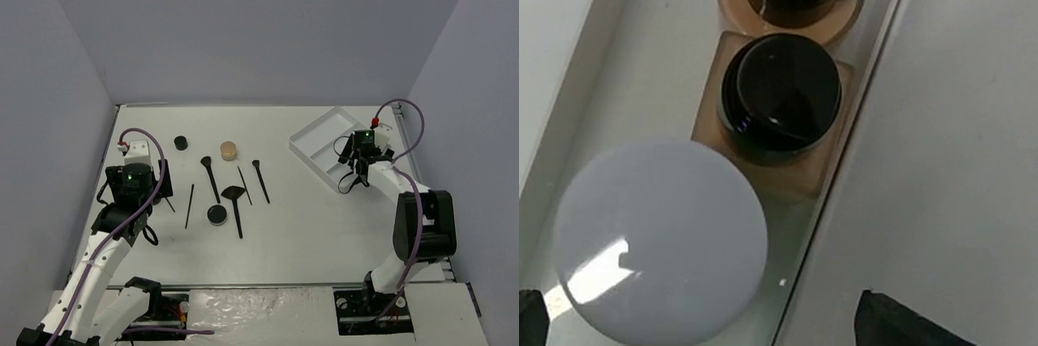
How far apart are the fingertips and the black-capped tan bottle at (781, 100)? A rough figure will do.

6 cm

